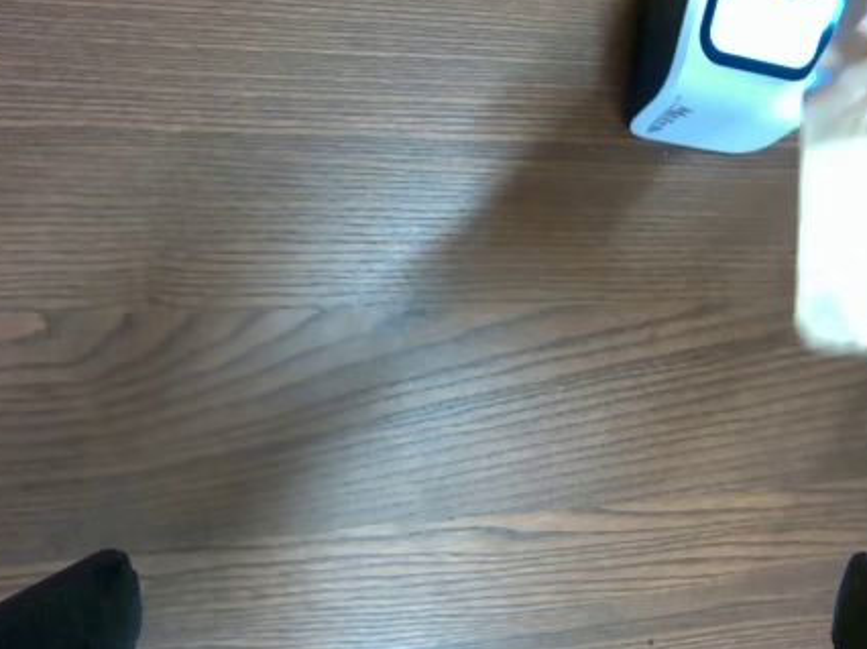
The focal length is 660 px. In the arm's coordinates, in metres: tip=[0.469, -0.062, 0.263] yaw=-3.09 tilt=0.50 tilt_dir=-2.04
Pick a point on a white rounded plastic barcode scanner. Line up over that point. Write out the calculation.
White rounded plastic barcode scanner: at (733, 39)
Spot straight below the gripper: (345, 403)
Offset right in the image ≈ 0.182 m
Offset up in the image ≈ 0.184 m
Image right, in the arm's axes = (cos(yaw), sin(yaw)) = (cos(-3.09), sin(-3.09)) = (-0.999, -0.052)
Image up, in the arm's axes = (-sin(yaw), cos(yaw)) = (0.052, -0.999)
Move = offset right × image right + offset up × image up = 0.182 × (-0.999, -0.052) + 0.184 × (0.052, -0.999) = (-0.172, -0.193) m
Goal = tip + move = (0.469, -0.062) + (-0.172, -0.193) = (0.297, -0.255) m
Distance to move = √((-0.172)² + (-0.193)²) = 0.259 m
Lined up before the move (within 0.02 m)? 0.259 ≥ 0.02, so no
